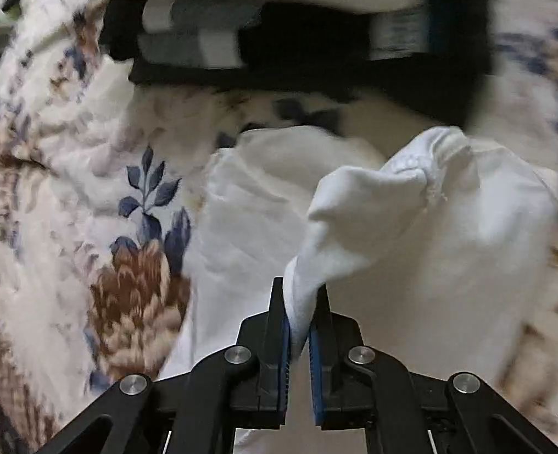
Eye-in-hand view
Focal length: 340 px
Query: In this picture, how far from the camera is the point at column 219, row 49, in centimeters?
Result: 20.7
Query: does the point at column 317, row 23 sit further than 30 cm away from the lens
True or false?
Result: false
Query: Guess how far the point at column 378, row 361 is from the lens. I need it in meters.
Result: 0.074
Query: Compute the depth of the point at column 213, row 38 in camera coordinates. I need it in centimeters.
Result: 20.1
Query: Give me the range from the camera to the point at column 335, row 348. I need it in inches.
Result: 3.2
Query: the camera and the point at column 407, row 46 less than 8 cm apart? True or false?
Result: false
